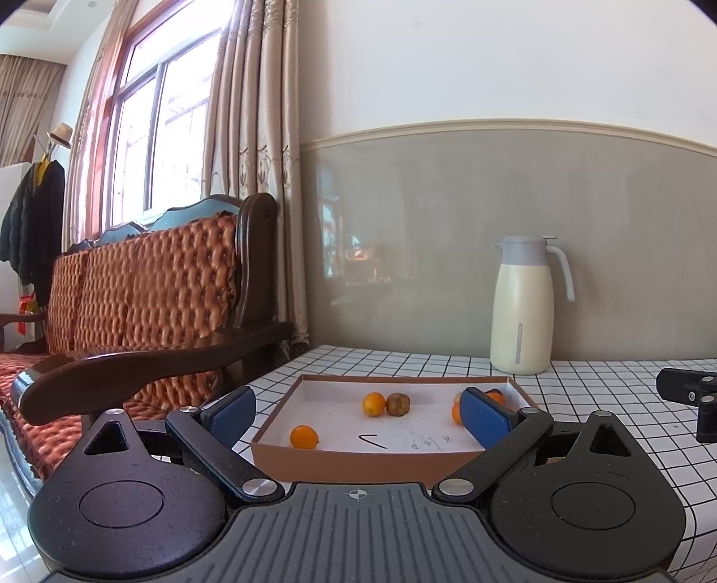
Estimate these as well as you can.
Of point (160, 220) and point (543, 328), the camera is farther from point (160, 220).
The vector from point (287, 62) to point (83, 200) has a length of 59.4 inches.
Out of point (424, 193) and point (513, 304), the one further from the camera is point (424, 193).
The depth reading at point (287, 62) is 31.0 inches.
